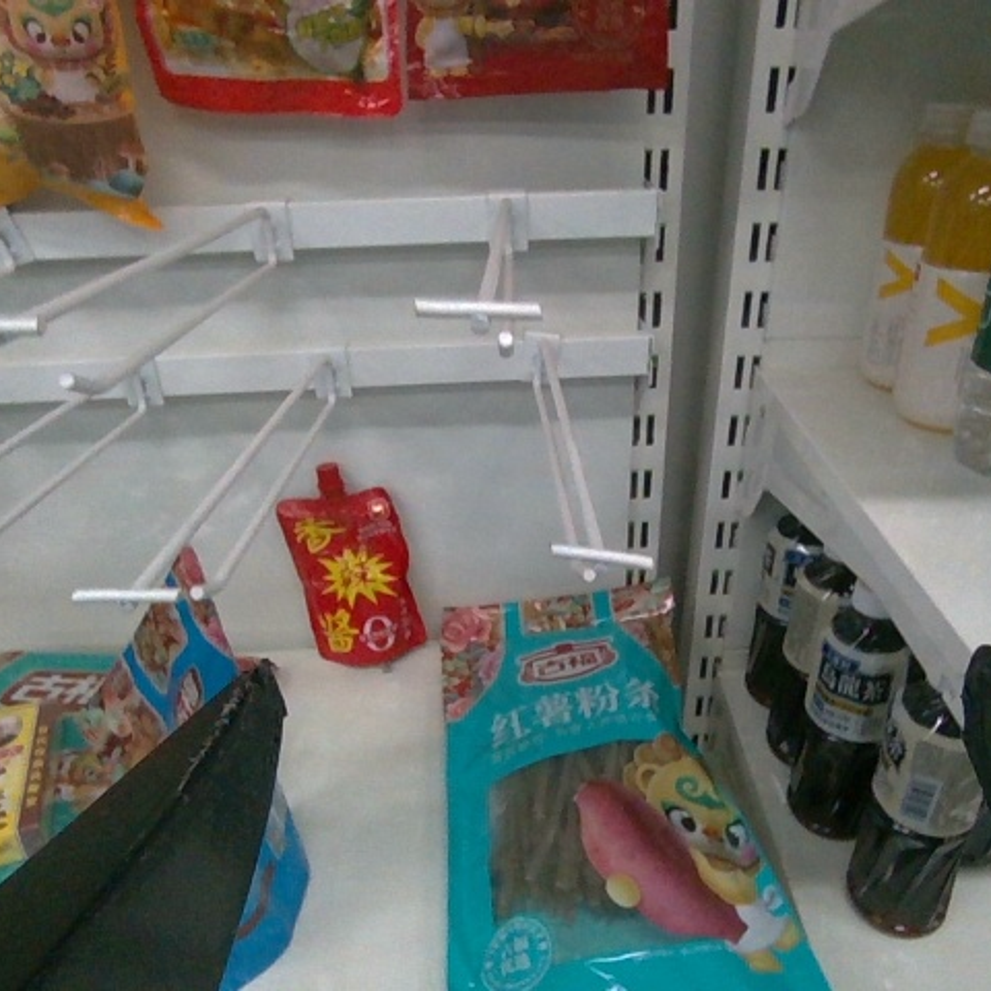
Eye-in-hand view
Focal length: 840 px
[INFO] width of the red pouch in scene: 0.09 m.
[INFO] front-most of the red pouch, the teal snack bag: The teal snack bag.
